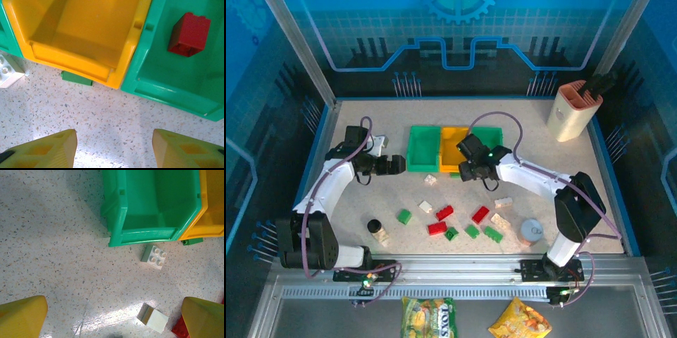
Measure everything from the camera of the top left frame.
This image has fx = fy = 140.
Q: Would you say the red lego near <189, 34> is less than 30 cm from the gripper's fingertips? (yes/no)
A: yes
Q: Would you say the orange bin near <84, 32> is less than 7.8 cm from the gripper's fingertips? (yes/no)
A: no
